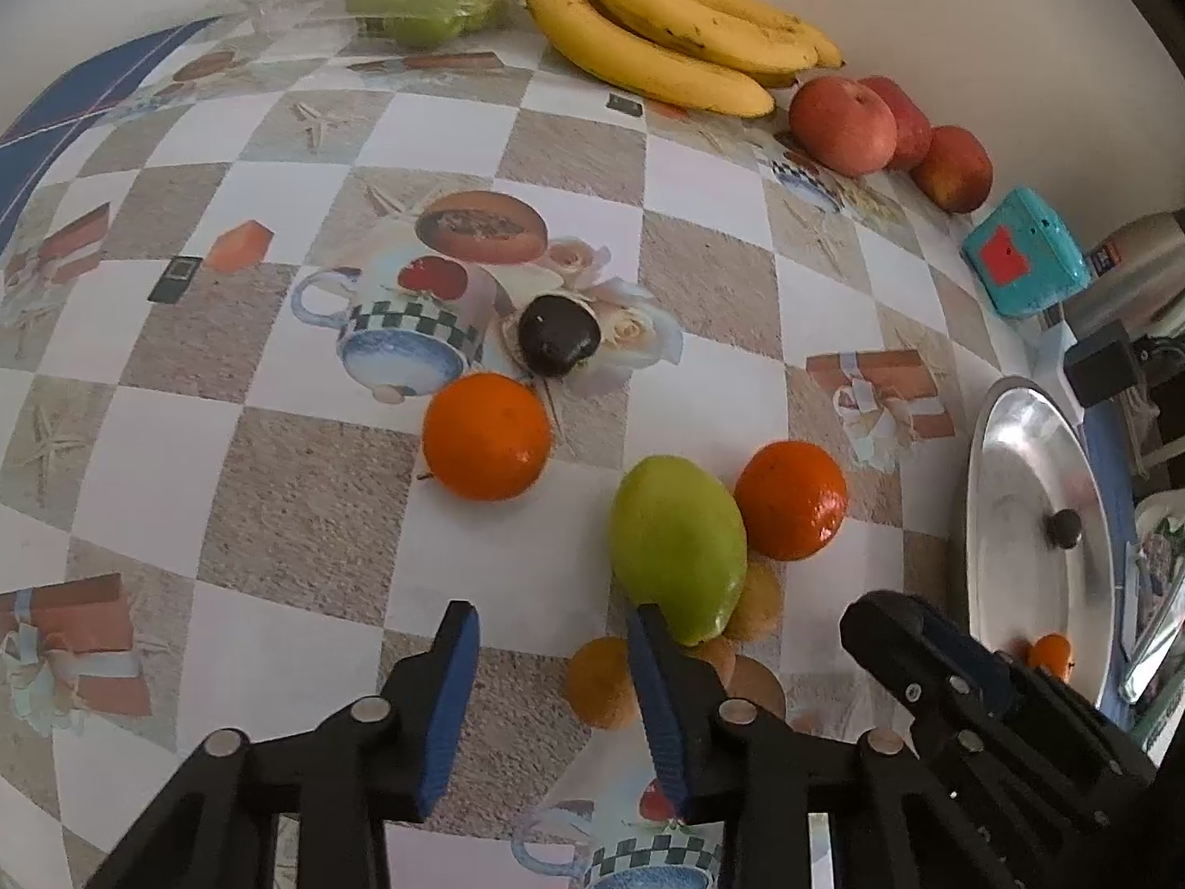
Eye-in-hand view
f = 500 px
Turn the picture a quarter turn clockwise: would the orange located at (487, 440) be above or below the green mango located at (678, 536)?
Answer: Above
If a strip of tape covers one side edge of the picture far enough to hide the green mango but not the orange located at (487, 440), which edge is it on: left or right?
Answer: Right
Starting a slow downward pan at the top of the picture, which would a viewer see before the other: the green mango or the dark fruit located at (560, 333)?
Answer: The dark fruit
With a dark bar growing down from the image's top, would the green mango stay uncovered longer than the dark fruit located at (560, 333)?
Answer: Yes
